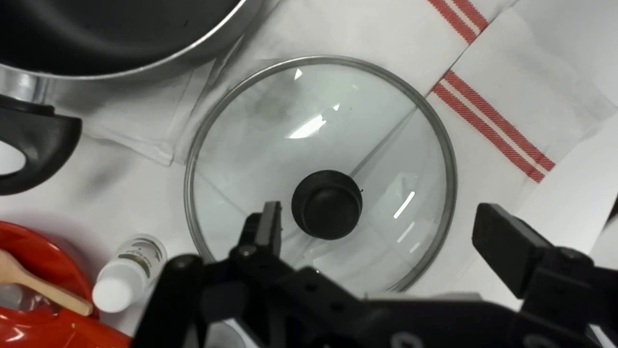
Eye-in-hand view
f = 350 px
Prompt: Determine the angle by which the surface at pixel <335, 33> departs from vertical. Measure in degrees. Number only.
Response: 87

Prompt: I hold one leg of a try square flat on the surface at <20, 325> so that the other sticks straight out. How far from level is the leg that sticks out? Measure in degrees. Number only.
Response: 88

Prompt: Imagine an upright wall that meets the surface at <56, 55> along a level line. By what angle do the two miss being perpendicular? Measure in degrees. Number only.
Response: 78

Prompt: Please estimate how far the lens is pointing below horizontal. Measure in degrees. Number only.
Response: 77

